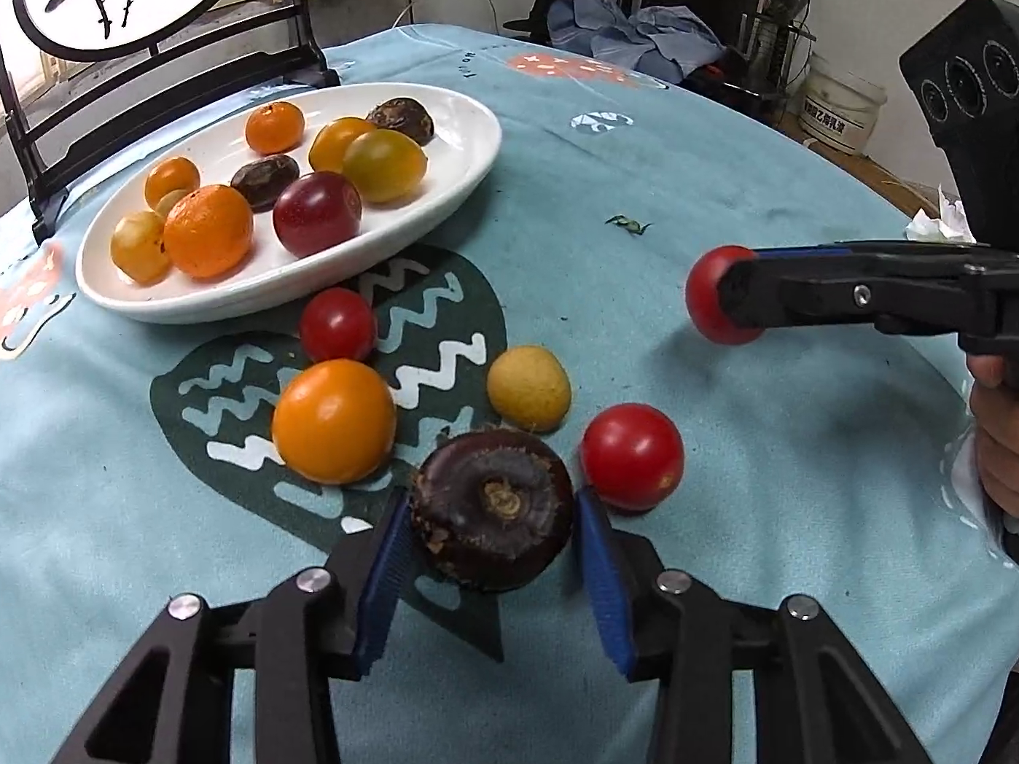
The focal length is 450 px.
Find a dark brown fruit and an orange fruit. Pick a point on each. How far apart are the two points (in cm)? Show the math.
Dark brown fruit: pixel (490, 496), depth ≈ 10.9 cm
Orange fruit: pixel (336, 410), depth ≈ 11.5 cm
Difference in the image plane ≈ 4.6 cm
Depth difference = 11.5 − 10.9 = 0.6 cm
Straight-line distance = √(difference in the image plane² + depth difference²) = √(4.6² + 0.6²) = 4.6 cm
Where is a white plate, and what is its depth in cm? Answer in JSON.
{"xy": [465, 144], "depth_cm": 24.0}
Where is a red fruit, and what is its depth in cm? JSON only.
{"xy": [631, 450], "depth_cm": 11.1}
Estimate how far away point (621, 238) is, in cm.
20.5
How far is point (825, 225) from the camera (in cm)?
22.6
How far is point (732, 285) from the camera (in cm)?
10.5
